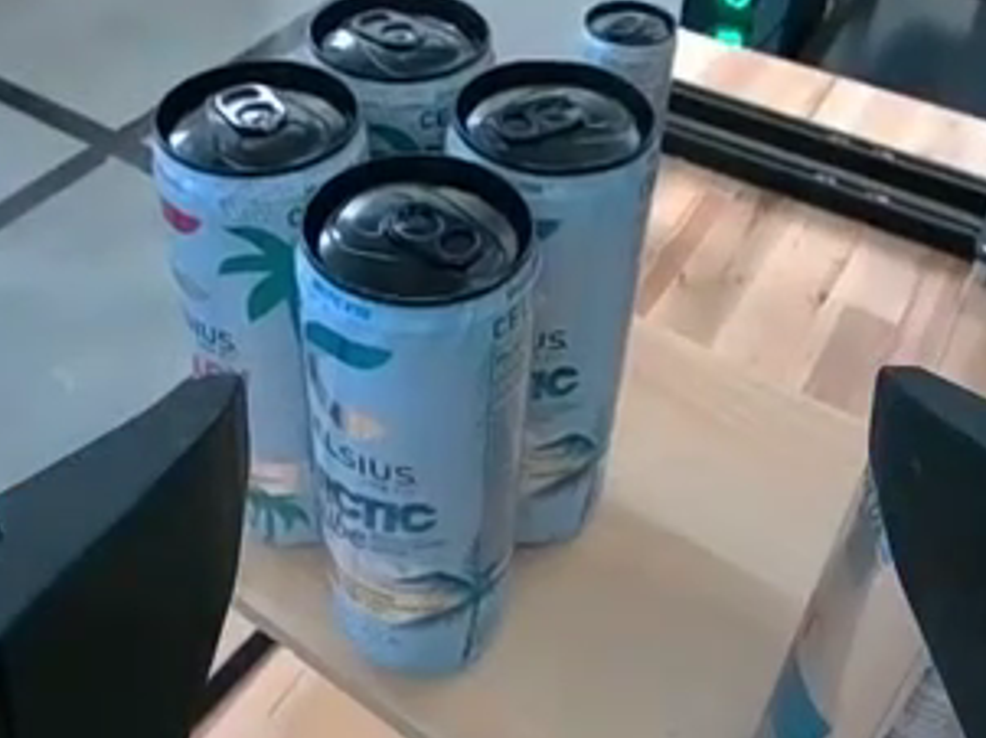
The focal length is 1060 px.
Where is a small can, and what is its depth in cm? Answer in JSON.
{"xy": [628, 27], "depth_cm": 62.9}
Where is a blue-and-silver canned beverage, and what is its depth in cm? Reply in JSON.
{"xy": [419, 246], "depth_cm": 23.8}
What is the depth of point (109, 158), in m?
2.272
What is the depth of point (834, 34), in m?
2.475
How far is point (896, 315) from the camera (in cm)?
66.7
